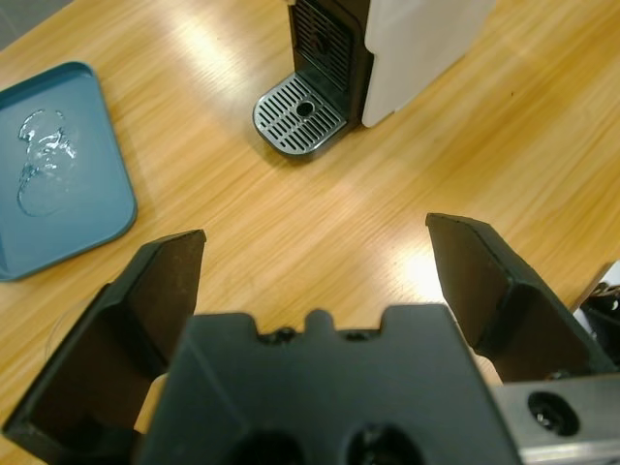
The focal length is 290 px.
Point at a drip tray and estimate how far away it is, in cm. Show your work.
Location: (295, 120)
Opposite edges: (268, 141), (320, 96)
Apparent size = √((320 - 268)² + (141 - 96)²) = 69 px
True size ≈ 7.4 cm
Depth = focal length × true size / apparent size = 290 × 7.4 / 69 = 31.1 cm
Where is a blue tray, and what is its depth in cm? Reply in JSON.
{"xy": [68, 201], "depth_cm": 30.2}
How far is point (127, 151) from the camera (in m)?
0.32
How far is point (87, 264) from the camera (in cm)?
28.7
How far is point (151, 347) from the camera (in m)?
0.08
